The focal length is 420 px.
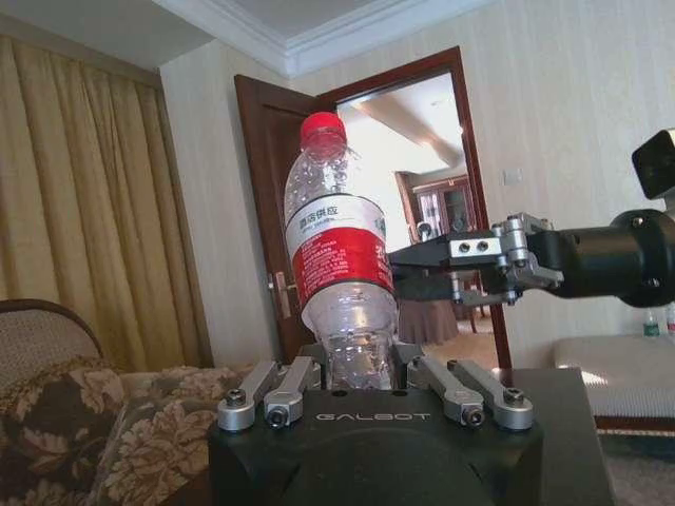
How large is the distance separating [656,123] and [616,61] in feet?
1.200

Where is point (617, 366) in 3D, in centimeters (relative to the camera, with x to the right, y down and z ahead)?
(128.2, 49.9, 189.8)

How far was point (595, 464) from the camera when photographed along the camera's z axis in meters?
0.451

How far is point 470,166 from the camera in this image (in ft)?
7.766

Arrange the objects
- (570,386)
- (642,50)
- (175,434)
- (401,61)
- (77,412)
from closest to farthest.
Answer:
(570,386), (175,434), (77,412), (642,50), (401,61)

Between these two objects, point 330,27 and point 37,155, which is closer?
point 37,155

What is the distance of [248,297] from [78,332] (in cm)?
82.6

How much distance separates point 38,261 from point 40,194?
339mm

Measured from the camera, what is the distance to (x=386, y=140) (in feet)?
8.734

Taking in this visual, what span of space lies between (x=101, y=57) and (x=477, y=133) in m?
2.171

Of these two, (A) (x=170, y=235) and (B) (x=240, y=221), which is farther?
(A) (x=170, y=235)

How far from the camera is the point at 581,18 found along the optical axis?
2080 mm

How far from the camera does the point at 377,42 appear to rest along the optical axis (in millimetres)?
2527

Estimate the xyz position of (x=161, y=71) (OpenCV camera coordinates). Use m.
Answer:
(-0.999, -1.054, 2.320)

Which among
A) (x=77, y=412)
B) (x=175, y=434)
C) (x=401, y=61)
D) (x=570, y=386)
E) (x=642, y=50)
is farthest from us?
(x=401, y=61)

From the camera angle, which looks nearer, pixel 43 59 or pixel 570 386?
pixel 570 386

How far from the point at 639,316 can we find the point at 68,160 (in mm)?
3103

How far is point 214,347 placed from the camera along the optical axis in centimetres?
234.0

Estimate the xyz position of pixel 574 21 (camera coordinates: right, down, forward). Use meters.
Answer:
(1.195, -1.205, 2.095)

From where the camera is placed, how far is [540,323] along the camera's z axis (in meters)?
2.323

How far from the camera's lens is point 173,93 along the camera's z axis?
90.36 inches

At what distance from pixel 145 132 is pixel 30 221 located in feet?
3.154

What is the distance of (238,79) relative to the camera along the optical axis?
2.062 m
